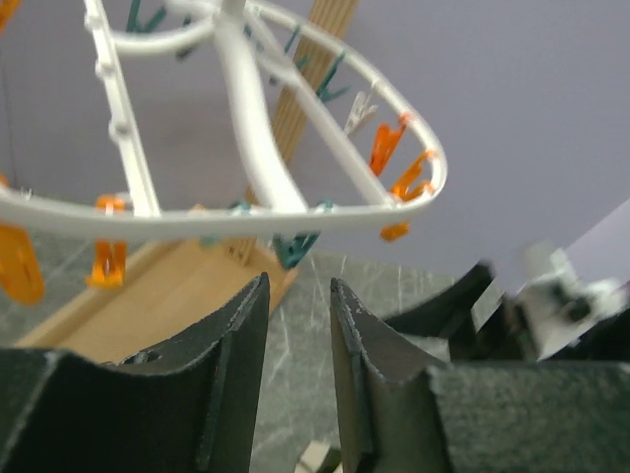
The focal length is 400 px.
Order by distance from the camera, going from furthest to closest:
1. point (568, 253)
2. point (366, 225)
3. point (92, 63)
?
point (568, 253), point (92, 63), point (366, 225)

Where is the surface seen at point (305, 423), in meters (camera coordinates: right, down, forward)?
(-0.014, 0.292, 0.613)

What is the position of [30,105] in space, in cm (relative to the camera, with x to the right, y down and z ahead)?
(-44.3, -20.5, 61.0)

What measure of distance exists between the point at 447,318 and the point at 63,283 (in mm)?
571

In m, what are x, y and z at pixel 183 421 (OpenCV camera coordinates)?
(-0.019, 0.027, 0.057)

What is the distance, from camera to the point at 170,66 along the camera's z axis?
23.24 inches

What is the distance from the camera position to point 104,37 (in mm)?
264

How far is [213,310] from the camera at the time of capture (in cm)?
67.6

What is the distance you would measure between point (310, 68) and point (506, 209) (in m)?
0.589

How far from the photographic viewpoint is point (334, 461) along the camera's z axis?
576 millimetres

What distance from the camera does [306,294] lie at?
0.792 meters

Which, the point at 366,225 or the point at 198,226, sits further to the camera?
the point at 366,225

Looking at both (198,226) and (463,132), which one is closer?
(198,226)

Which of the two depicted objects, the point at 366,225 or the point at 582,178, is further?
the point at 582,178

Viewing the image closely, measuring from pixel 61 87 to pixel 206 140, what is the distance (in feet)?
0.735

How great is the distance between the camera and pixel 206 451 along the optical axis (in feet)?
0.229

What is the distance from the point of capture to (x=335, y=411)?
0.645 meters

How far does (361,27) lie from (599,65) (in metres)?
0.407

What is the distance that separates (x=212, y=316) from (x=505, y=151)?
0.786 m

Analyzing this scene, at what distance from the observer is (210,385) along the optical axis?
0.068m

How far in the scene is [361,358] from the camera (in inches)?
2.97

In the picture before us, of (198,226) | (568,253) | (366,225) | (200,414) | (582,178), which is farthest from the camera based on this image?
(568,253)

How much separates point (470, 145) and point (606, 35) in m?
0.251
